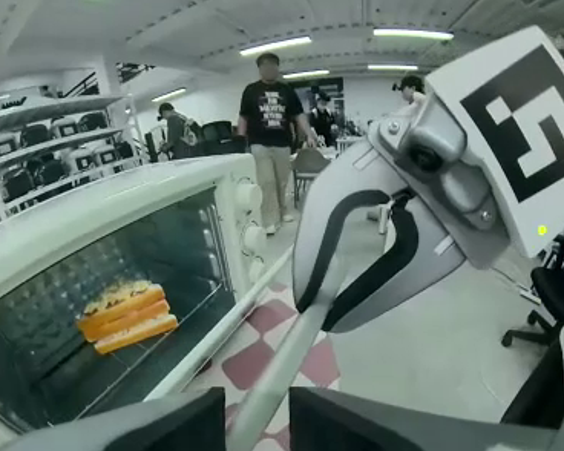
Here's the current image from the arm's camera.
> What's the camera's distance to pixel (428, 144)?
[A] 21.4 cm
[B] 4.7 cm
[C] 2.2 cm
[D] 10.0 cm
[D]
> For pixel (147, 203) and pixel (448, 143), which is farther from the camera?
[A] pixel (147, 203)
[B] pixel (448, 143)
[A]
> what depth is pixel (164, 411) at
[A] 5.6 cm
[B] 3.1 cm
[A]
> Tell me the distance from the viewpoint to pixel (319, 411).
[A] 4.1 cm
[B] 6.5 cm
[B]
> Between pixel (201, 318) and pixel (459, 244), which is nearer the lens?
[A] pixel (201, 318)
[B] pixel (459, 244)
[B]
